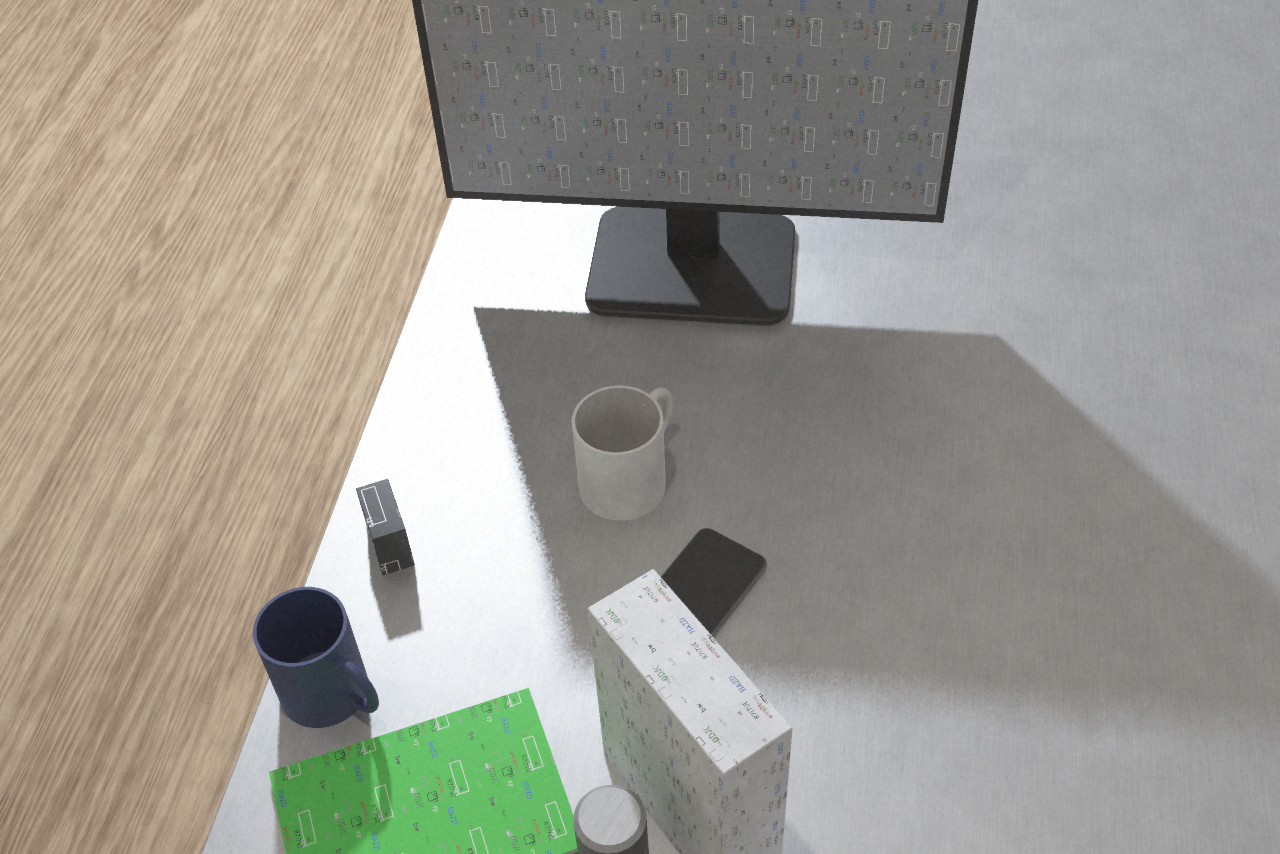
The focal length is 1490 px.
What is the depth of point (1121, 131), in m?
1.761
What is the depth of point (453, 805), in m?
1.219
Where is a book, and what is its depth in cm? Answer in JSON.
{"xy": [433, 789], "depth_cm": 122.9}
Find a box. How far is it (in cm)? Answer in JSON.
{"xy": [687, 725], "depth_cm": 102.0}
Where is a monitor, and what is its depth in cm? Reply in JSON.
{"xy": [699, 129], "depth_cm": 148.7}
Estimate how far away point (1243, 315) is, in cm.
155.9
